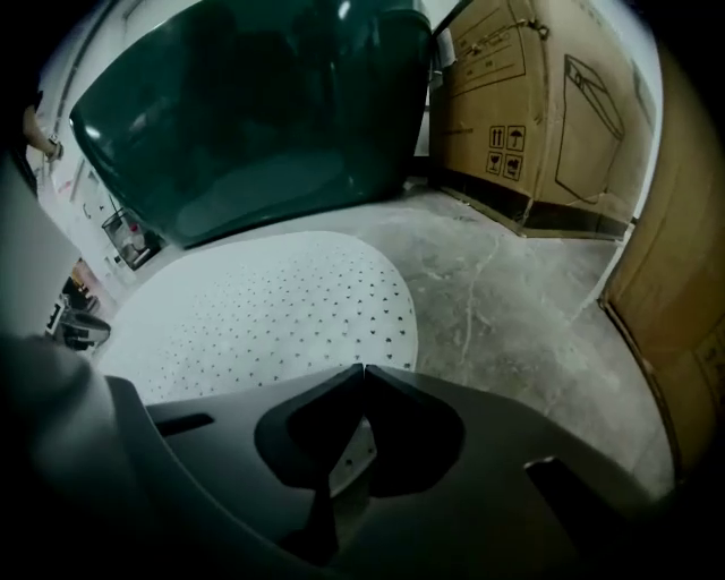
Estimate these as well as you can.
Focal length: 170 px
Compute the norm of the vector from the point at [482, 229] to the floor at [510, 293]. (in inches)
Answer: Around 7.0 inches
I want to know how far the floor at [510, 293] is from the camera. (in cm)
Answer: Around 15.9 centimetres
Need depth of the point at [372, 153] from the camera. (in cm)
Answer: Around 34.0 centimetres
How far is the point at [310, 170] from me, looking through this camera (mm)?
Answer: Around 337 millimetres
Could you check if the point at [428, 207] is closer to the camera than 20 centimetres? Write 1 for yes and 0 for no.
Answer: 0
